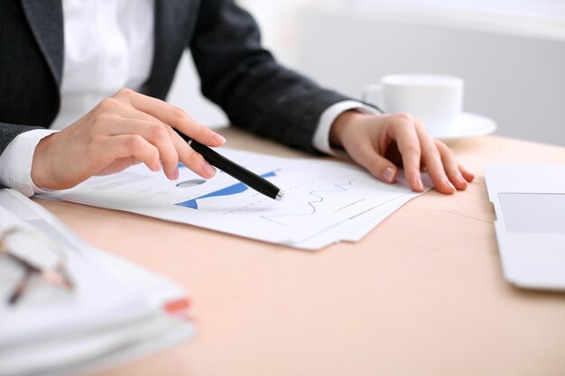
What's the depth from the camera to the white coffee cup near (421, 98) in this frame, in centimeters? approx. 111.9 centimeters
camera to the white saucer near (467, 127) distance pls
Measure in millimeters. approx. 1162 millimeters
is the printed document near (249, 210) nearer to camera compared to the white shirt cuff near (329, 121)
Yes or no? yes
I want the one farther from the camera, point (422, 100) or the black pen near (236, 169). point (422, 100)
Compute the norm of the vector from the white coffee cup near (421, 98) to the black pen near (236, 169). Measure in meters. approx. 0.309 meters
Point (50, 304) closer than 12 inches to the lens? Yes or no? no
